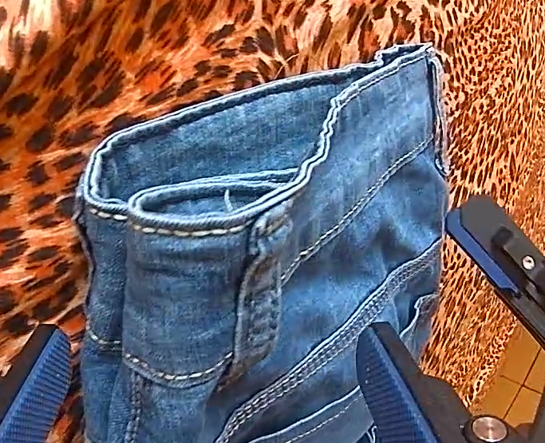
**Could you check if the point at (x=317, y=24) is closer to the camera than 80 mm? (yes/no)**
no

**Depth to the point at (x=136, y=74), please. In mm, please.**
117

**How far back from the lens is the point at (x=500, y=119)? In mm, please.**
369

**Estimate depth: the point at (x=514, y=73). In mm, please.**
374

